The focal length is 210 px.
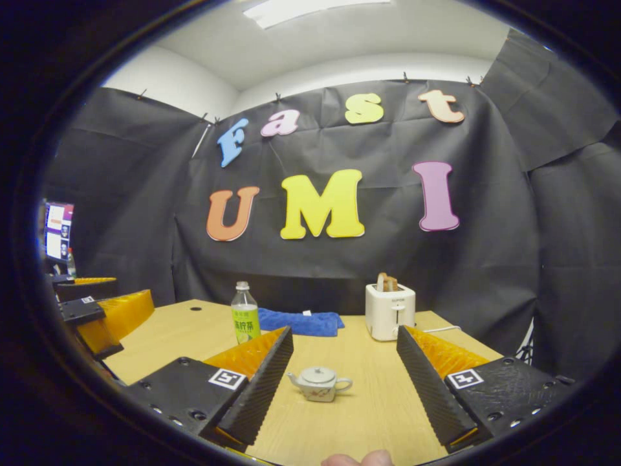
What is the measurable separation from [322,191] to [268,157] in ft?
1.336

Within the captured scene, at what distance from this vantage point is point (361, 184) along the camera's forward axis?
82.2cm

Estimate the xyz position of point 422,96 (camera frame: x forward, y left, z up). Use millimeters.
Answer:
(765, -558, 871)

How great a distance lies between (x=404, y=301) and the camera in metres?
0.493

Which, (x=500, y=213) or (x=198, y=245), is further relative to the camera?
(x=198, y=245)

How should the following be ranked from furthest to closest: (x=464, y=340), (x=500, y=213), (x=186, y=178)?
1. (x=186, y=178)
2. (x=500, y=213)
3. (x=464, y=340)

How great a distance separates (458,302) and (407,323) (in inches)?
13.43

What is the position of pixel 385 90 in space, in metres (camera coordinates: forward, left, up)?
(0.879, -0.384, 0.967)

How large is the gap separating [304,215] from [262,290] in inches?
16.82

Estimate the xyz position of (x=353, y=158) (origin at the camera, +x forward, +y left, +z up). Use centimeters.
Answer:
(86.6, -18.4, 38.8)

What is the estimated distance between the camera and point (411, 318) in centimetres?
48.6

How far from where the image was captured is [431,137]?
0.725 metres

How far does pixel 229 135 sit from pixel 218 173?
35.5 cm

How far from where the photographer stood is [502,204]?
21.25 inches

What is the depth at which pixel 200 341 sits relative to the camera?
472 millimetres

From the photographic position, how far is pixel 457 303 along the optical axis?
2.043 feet

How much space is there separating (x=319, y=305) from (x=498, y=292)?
0.743 m

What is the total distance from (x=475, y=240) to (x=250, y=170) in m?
1.146

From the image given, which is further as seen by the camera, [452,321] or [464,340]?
[452,321]

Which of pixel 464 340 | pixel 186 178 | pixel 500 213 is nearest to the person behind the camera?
pixel 464 340

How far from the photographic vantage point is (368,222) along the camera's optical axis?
2.589ft

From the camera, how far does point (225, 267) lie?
0.962 m
